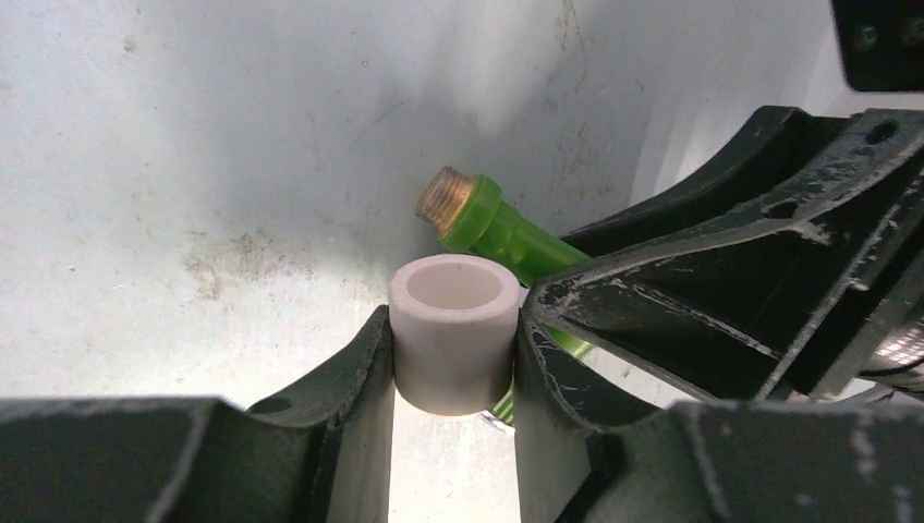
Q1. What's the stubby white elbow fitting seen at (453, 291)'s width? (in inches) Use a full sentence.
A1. A gripper closing on the stubby white elbow fitting seen at (453, 291) needs an opening of about 1.2 inches.

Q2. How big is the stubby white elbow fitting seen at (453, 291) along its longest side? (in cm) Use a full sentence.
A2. Taking its longest dimension, the stubby white elbow fitting seen at (453, 291) measures about 4.3 centimeters.

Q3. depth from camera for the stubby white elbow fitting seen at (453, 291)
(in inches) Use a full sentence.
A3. The distance from the camera to the stubby white elbow fitting seen at (453, 291) is 5.1 inches.

